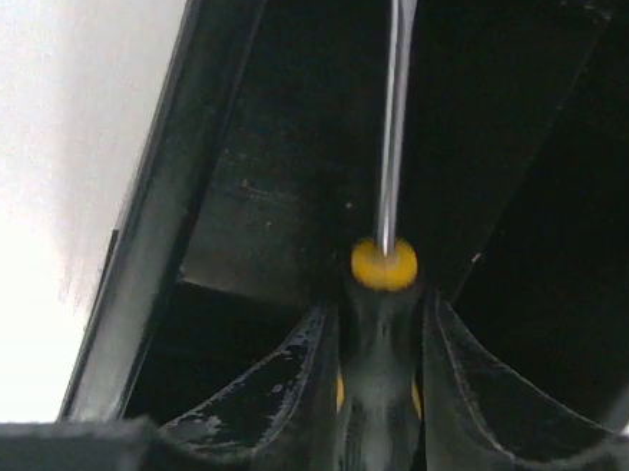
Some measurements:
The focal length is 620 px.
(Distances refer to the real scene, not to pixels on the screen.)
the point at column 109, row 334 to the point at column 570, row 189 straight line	12.4 centimeters
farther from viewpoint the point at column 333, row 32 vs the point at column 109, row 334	the point at column 333, row 32
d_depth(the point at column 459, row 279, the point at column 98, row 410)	7.8 centimeters
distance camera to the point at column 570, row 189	16.8 centimeters
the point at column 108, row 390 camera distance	12.8 centimeters
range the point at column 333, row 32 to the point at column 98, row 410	10.8 centimeters
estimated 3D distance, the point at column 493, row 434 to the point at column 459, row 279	14.2 centimeters
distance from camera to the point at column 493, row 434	6.9 centimeters
